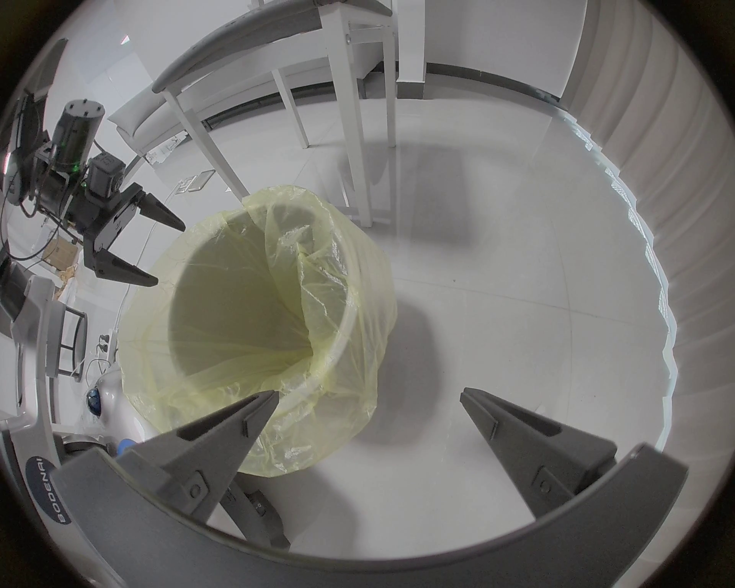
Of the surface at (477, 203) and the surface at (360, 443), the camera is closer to the surface at (360, 443).
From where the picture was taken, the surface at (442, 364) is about 34.2 cm away.
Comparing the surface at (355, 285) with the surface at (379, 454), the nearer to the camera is the surface at (355, 285).
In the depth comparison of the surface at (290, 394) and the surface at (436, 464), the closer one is the surface at (290, 394).
